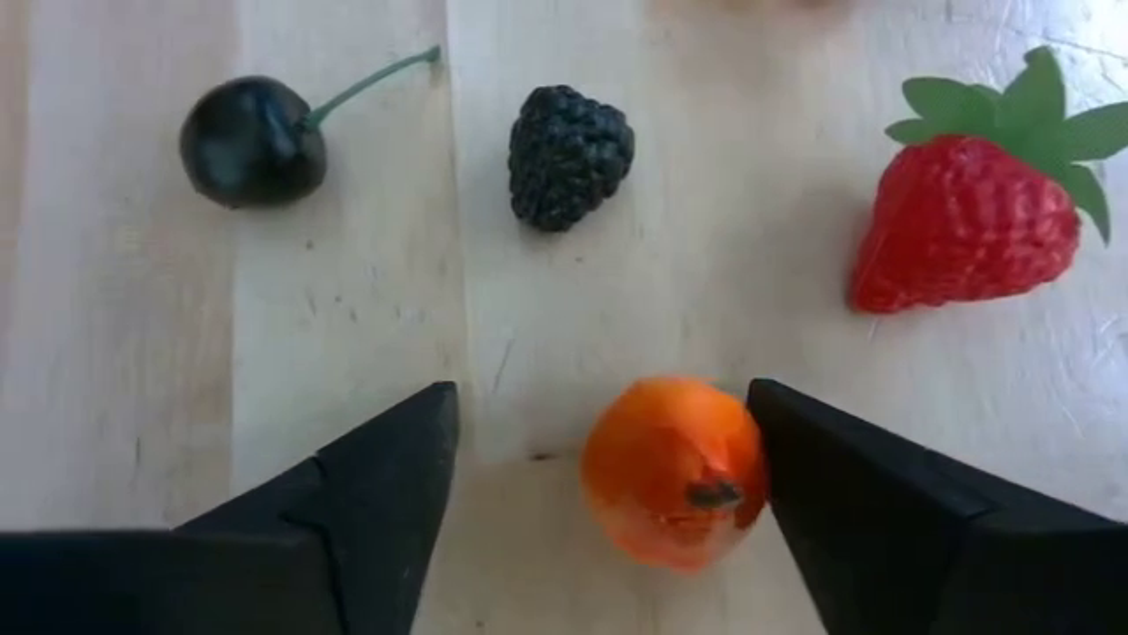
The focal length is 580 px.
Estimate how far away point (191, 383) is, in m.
0.108
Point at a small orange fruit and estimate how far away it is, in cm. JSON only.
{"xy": [674, 475], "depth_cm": 8.1}
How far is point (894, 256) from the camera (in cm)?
10.2
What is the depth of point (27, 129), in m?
0.117
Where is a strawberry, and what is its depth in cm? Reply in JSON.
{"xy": [961, 216], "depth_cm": 9.3}
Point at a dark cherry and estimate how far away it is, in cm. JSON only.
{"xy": [252, 143], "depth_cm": 9.8}
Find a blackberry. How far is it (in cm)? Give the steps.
Position in the image: (570, 157)
Edges: (534, 228), (593, 99)
Size in the image = sqrt((593 - 534)^2 + (228 - 99)^2) = 142 px
Actual size: about 2.6 cm
Depth = focal length * actual size / size in the image = 580 * 2.6 / 142 = 10.6 cm
